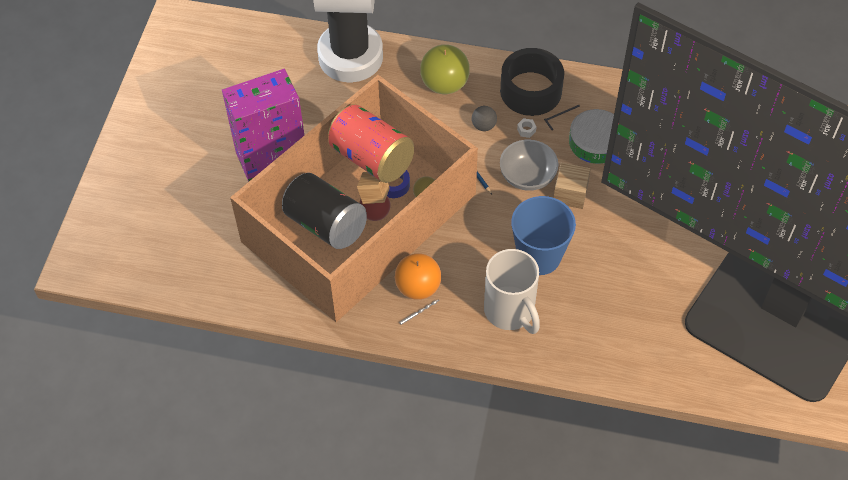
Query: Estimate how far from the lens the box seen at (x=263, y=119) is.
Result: About 1.89 m.
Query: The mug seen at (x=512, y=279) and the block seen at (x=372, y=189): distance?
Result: About 0.24 m.
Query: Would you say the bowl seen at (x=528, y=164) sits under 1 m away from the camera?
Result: No.
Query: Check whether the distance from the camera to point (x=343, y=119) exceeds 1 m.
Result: Yes.
